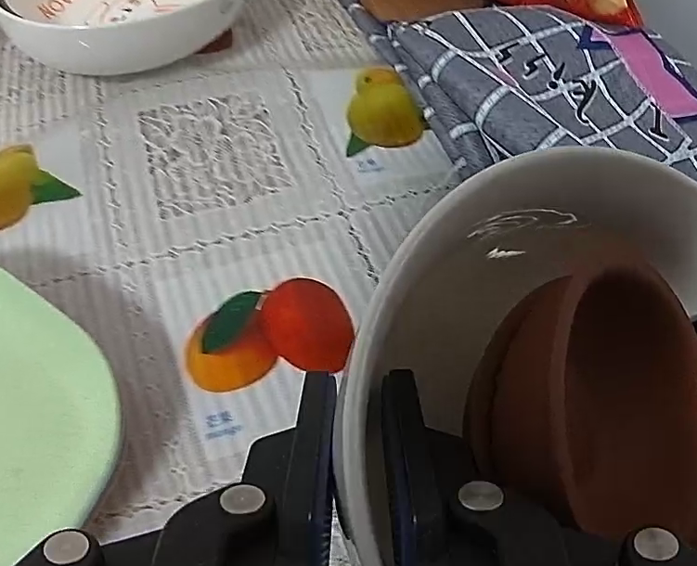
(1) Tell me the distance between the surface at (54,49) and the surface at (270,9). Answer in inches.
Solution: 7in.
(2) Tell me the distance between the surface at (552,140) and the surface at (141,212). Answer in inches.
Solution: 9in.
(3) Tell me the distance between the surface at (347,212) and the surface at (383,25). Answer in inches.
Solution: 7in.
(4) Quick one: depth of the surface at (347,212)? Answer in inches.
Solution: 12in.
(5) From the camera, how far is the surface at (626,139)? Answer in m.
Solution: 0.35m.
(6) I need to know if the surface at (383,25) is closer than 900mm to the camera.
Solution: Yes.
